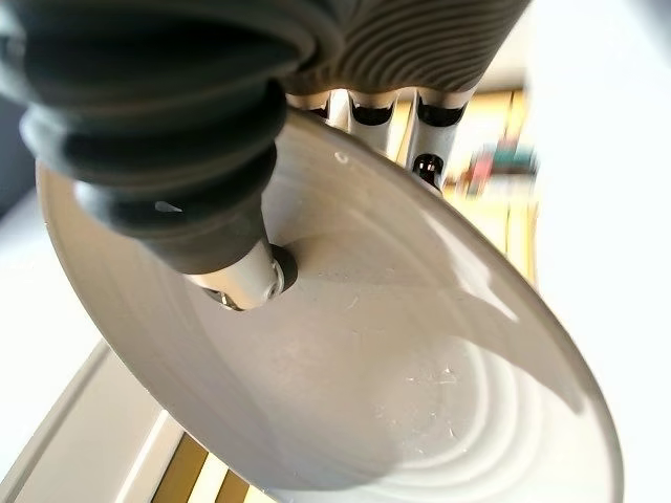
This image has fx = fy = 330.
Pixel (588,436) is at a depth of 8.9 cm.
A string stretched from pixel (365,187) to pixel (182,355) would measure 14.8 cm.
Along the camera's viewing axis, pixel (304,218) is 10.4 cm out.
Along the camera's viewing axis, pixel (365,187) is 7.8 cm out.
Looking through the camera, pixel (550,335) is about 7.7 cm away.
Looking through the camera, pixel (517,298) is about 7.5 cm away.
